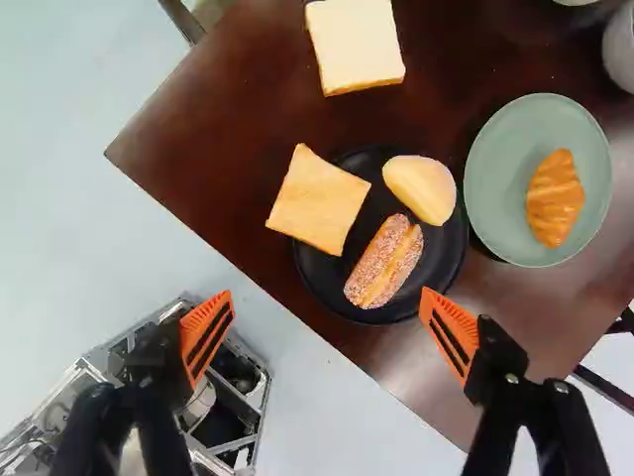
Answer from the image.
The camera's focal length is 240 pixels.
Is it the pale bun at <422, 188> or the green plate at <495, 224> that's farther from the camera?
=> The green plate.
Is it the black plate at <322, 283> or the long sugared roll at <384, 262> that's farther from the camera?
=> The black plate.
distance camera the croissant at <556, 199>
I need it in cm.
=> 32.5 centimetres.
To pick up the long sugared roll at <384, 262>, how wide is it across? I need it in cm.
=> 6.4 centimetres.
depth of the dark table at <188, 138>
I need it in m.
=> 0.317 metres.
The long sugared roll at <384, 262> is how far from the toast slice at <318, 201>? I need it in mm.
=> 114 millimetres.
